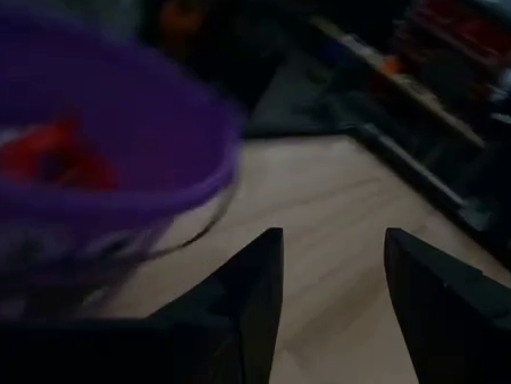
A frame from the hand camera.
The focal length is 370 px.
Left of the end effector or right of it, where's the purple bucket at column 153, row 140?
Left, as far as I can tell.
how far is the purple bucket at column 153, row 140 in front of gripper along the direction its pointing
Looks like 14.2 centimeters.
